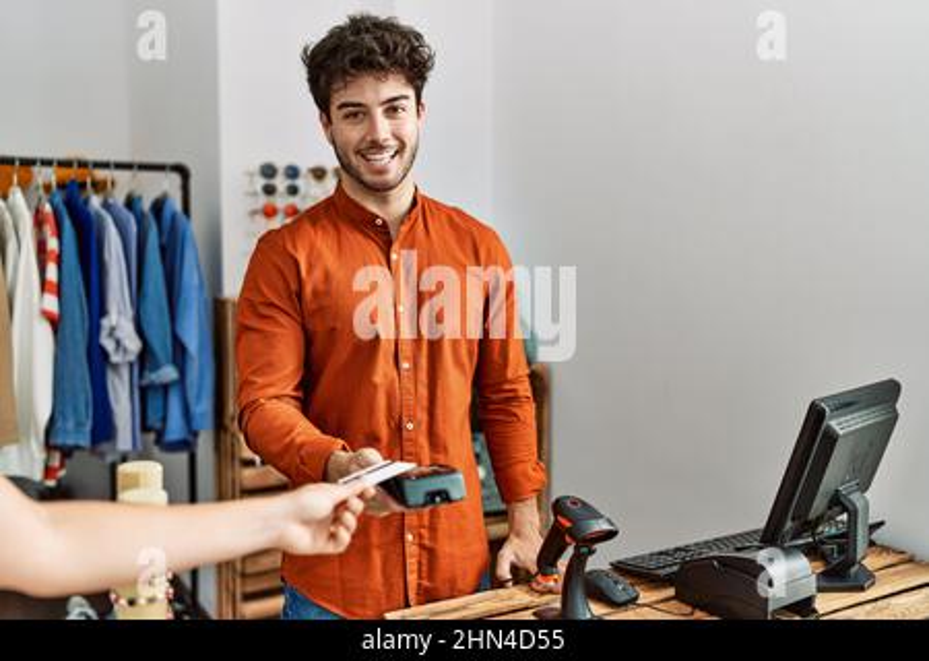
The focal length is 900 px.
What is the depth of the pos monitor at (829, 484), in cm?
142.7
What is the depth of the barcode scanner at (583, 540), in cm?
126.3
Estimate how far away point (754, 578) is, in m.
1.333
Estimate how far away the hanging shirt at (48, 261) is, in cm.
240.4
